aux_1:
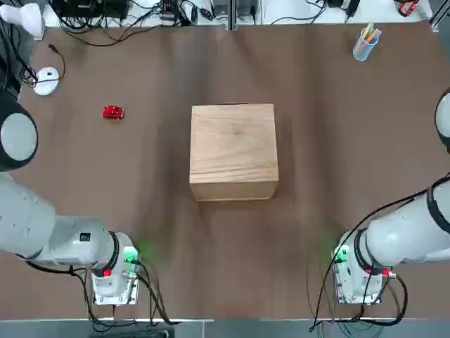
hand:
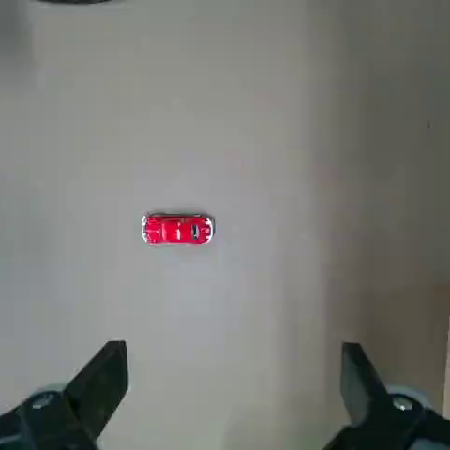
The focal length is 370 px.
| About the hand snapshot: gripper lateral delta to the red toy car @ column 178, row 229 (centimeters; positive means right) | -12 |
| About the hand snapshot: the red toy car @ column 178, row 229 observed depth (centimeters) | 58 |
